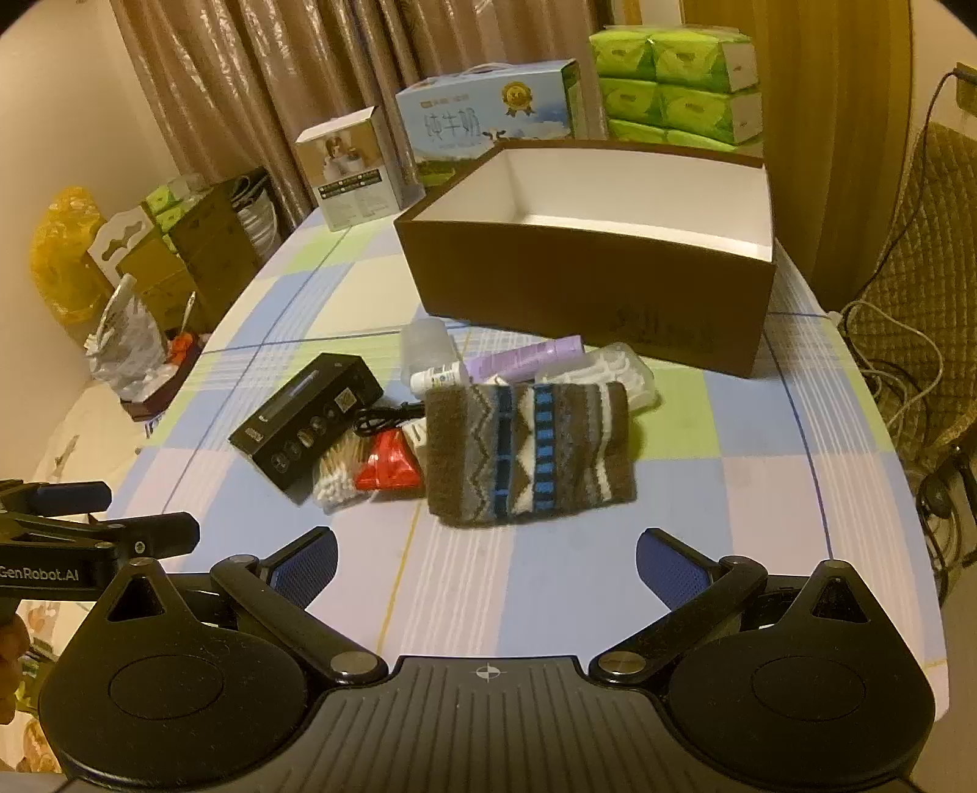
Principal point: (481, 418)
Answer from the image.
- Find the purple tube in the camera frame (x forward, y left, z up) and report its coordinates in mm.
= 392, -26, 50
